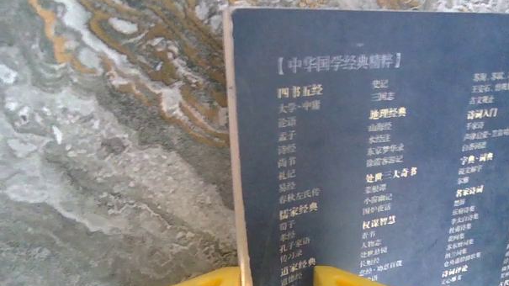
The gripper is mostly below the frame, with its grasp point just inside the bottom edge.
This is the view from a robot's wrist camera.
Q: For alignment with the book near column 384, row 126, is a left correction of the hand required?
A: no
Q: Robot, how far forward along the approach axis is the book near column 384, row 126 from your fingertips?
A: Around 0.012 meters to go.
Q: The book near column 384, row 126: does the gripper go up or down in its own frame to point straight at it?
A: It's up in the gripper's frame.
